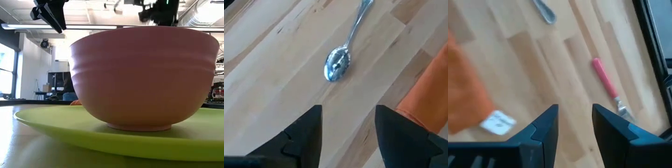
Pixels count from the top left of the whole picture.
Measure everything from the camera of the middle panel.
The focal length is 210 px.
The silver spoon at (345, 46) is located 10.5 inches from the end effector's fingertips.
